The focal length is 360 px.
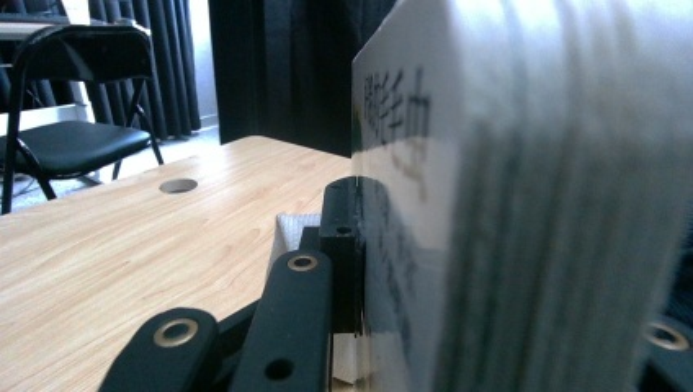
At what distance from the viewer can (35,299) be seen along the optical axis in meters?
0.291

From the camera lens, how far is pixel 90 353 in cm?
25.0

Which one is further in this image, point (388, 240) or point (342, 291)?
point (342, 291)

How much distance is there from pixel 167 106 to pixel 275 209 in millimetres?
2170

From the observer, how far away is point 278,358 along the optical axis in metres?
0.057

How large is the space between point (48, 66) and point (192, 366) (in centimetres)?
113.1

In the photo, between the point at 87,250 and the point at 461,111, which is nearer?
the point at 461,111

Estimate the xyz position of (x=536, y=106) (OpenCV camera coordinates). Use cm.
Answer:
(2.2, -1.0, 4.0)

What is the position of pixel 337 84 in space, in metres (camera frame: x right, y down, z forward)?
(-0.037, -0.471, 1.481)

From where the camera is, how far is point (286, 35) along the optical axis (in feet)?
4.814

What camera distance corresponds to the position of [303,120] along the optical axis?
1.637 m

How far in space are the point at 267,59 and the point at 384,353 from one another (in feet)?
5.081

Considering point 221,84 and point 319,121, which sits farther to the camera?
point 319,121

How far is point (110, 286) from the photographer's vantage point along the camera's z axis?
0.311m

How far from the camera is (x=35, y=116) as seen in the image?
1496mm

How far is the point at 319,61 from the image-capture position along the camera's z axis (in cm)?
147.9

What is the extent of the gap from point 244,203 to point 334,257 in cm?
38.8

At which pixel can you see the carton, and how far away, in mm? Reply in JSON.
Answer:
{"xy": [522, 203], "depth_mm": 42}
